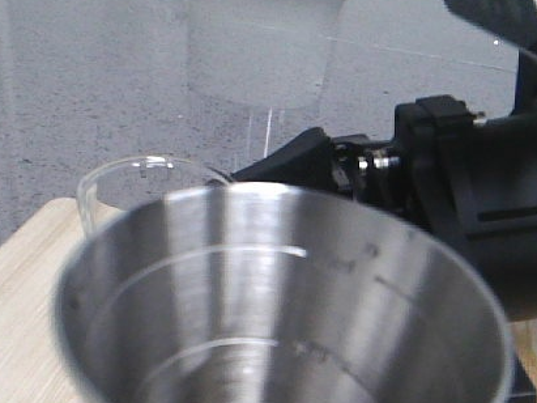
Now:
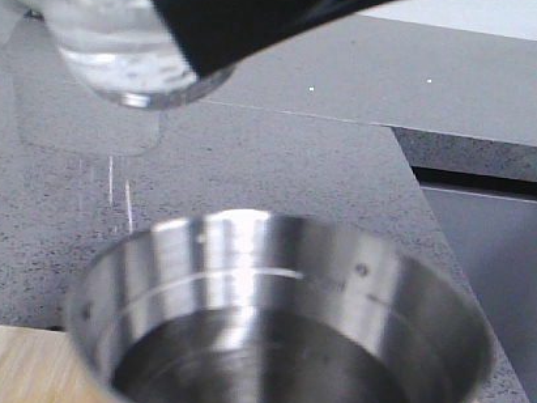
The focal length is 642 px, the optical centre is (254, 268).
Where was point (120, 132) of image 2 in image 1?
[296, 71]
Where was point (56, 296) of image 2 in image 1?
hidden
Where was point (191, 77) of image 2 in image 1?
moved
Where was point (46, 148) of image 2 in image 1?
[225, 80]
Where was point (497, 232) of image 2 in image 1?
out of view
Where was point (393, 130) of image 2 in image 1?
out of view
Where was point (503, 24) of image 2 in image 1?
out of view
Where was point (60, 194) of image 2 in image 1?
[238, 121]
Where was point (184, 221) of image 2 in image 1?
moved
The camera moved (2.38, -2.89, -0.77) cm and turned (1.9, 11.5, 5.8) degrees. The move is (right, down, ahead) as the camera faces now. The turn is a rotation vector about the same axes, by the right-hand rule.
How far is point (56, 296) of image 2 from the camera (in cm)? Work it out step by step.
Same point in image 1: hidden, so can't triangulate
Depth by eye ~ 33.5 cm
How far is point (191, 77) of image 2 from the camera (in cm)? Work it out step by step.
Same point in image 1: it moved, so can't triangulate
Depth by eye ~ 14.7 cm
